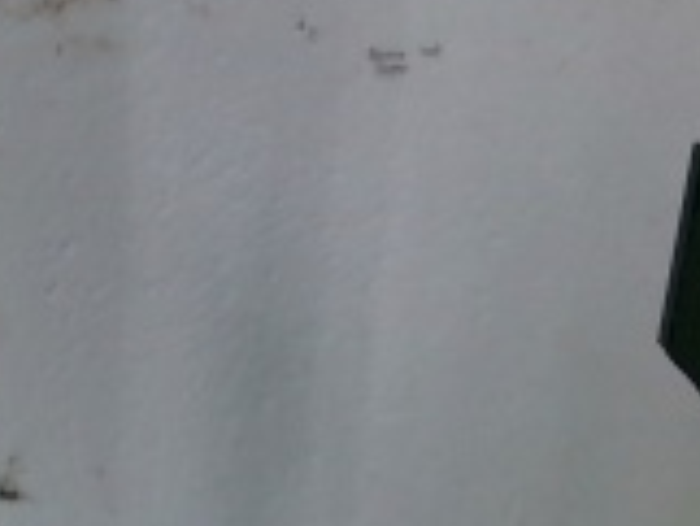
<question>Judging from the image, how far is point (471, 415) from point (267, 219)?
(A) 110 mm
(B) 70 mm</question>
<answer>(B) 70 mm</answer>
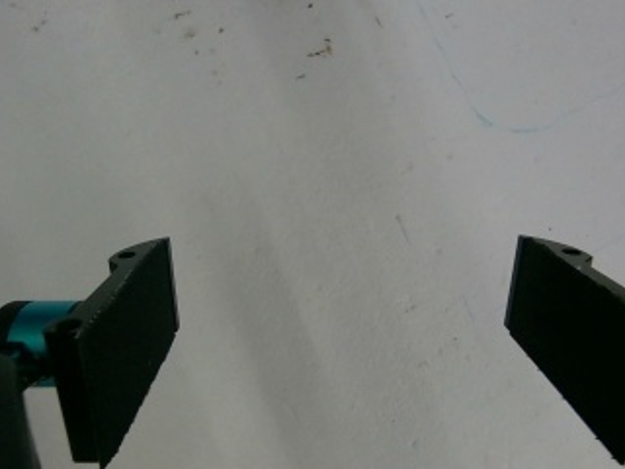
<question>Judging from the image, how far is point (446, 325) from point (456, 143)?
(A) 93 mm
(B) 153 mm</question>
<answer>(A) 93 mm</answer>
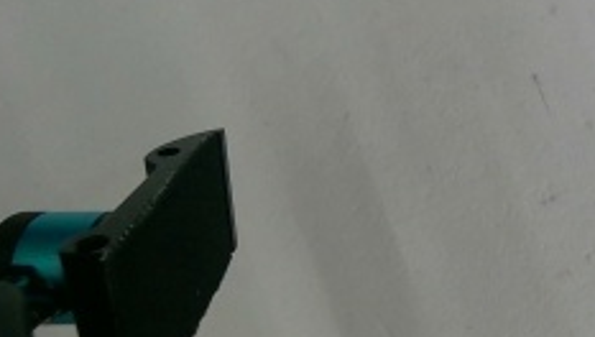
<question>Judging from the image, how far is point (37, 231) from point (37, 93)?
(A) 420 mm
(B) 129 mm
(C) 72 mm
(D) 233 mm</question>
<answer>(B) 129 mm</answer>
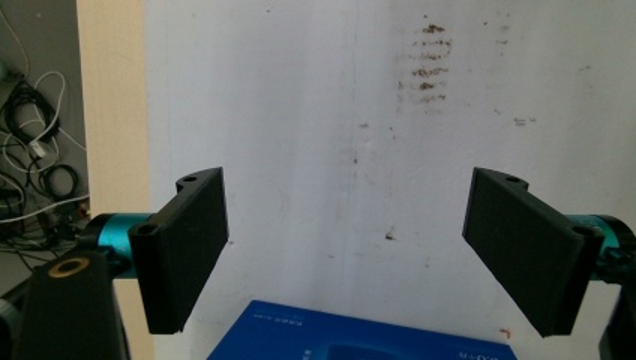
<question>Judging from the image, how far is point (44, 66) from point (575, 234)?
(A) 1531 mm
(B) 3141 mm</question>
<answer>(A) 1531 mm</answer>
